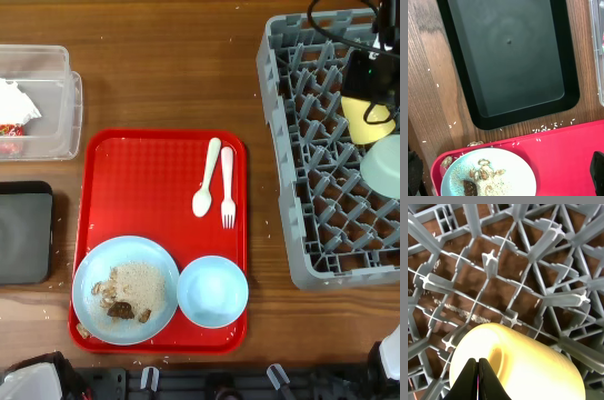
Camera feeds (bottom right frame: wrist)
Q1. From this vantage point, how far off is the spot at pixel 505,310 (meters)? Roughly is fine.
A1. It's about 0.22m away.

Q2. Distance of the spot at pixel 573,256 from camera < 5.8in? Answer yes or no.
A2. no

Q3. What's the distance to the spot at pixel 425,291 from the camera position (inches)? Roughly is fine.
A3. The depth is 8in.

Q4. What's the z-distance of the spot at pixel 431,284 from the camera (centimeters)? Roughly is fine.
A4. It's about 18cm away.

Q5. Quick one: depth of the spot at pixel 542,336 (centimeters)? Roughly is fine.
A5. Approximately 22cm.

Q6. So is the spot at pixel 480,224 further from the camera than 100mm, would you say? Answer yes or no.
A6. yes

